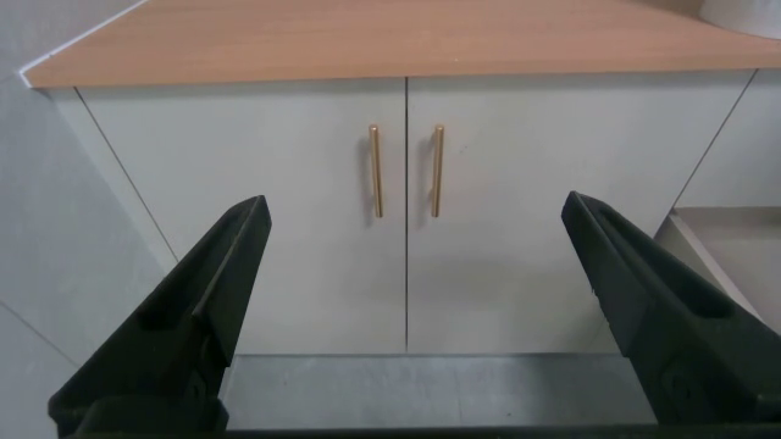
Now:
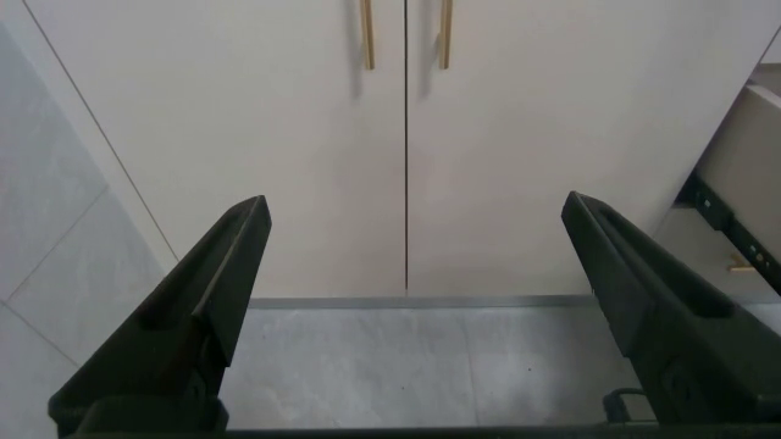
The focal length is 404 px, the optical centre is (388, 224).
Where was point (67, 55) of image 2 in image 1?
[146, 202]
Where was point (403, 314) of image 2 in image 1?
[403, 361]
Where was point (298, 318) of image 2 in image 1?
[313, 366]
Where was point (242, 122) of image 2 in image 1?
[277, 242]
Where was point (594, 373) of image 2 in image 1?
[565, 418]
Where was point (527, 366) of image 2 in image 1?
[508, 411]
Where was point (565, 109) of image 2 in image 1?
[530, 234]
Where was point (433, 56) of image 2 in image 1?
[427, 203]
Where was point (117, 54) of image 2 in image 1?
[184, 201]
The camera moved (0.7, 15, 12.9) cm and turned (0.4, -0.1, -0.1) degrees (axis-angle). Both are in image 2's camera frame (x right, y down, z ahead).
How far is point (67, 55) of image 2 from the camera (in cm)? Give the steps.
Match in image 1: (146, 202)
Lens distortion: small
Without the rotation = (146, 202) rotated by (-0.4, 0.1, 0.1) degrees = (147, 204)
Shift in y = 204 − 55 = 149 px
Pixels from centre = 204 − 224 = -20 px
Depth = (focal length × move down − pixels from centre × move ahead) / shift = (404 × 15 − (-20) × 12.9) / 149 = (6060 − (-258)) / 149 = 6318 / 149 = 42.4 cm
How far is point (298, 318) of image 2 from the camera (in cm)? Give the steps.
Match in image 1: (313, 366)
Lens distortion: small
Without the rotation = (313, 366) rotated by (-0.4, 0.1, 0.1) degrees = (313, 369)
Shift in y = 369 − 318 = 51 px
Pixels from centre = 369 − 224 = 145 px
Depth = (focal length × move down − pixels from centre × move ahead) / shift = (404 × 15 − 145 × 12.9) / 51 = (6060 − 1870.5) / 51 = 4189.5 / 51 = 82.1 cm
